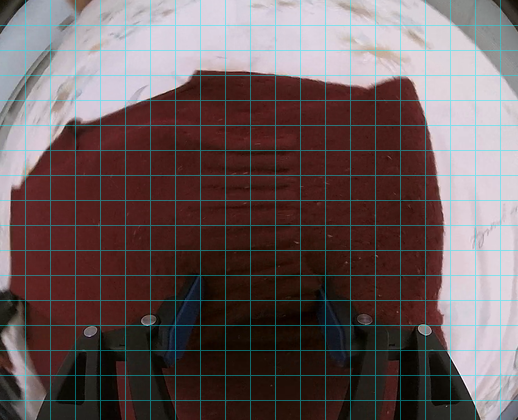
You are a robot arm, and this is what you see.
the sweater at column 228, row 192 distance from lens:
126 mm
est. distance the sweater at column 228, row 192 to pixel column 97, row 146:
152 mm
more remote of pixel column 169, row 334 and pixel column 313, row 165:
pixel column 313, row 165
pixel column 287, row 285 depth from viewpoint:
107 mm
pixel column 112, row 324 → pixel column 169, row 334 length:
97 mm
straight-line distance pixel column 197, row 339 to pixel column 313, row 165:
124 mm
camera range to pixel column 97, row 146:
159 mm
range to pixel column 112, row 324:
113 mm
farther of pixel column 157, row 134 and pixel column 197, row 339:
pixel column 157, row 134
